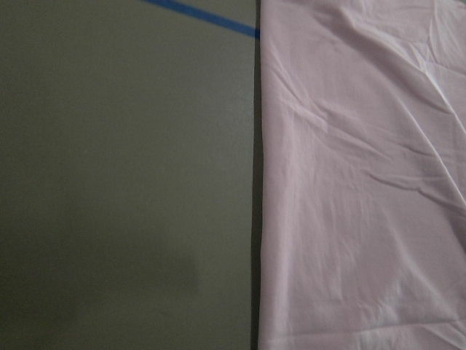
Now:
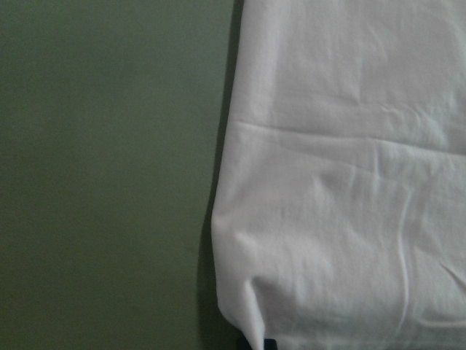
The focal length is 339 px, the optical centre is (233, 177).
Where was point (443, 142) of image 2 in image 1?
[395, 319]
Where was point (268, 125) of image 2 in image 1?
[287, 334]
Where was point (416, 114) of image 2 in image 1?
[378, 303]
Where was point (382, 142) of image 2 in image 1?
[361, 332]
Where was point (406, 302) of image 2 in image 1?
out of view
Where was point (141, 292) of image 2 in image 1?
out of view
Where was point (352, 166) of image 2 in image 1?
out of view
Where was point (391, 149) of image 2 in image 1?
[367, 336]
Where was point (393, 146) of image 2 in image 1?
[367, 332]
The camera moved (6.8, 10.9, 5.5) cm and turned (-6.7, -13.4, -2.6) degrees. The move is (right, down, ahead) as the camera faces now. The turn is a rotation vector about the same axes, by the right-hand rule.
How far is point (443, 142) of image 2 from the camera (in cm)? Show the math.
In image 1: (395, 319)
Lens distortion: small
Corrected for the turn = (395, 319) rotated by (6.7, 13.4, 2.6) degrees = (489, 301)
Shift in y = 301 - 142 = 159 px
Pixels from centre = 301 - 177 = 124 px
Depth = (focal length × move down - pixels from centre × move ahead) / shift = (339 × 10.9 - 124 × 5.5) / 159 = (3695.1 - 682) / 159 = 3013.1 / 159 = 19.0 cm
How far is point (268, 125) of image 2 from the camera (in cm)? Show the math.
In image 1: (287, 334)
Lens distortion: small
Corrected for the turn = (287, 334) rotated by (6.7, 13.4, 2.6) degrees = (362, 300)
Shift in y = 300 - 125 = 175 px
Pixels from centre = 300 - 177 = 123 px
Depth = (focal length × move down - pixels from centre × move ahead) / shift = (339 × 10.9 - 123 × 5.5) / 175 = (3695.1 - 676.5) / 175 = 3018.6 / 175 = 17.2 cm
